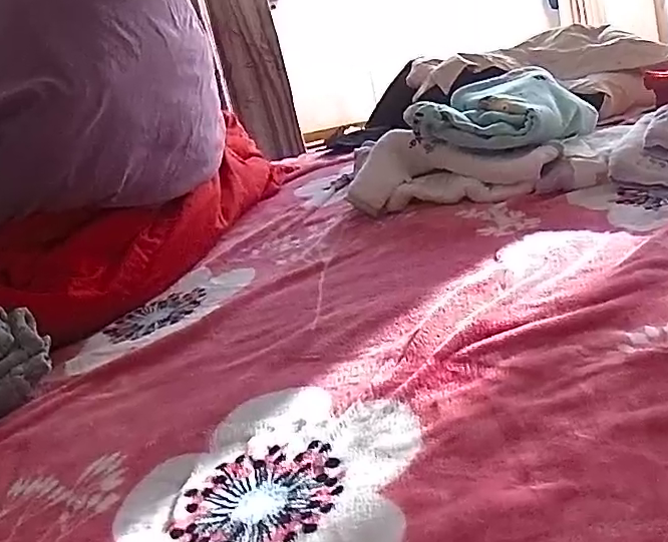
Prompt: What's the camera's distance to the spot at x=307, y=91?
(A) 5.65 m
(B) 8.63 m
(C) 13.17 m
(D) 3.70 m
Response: D

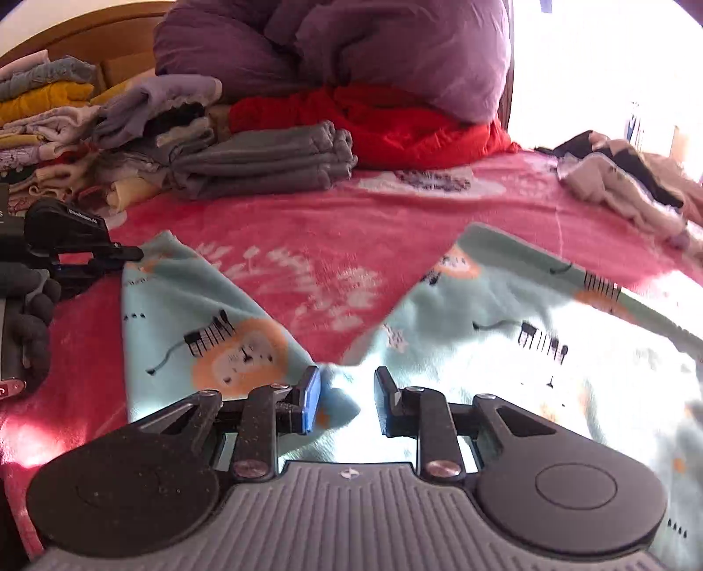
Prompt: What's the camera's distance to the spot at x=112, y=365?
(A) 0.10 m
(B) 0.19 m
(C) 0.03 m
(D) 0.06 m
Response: B

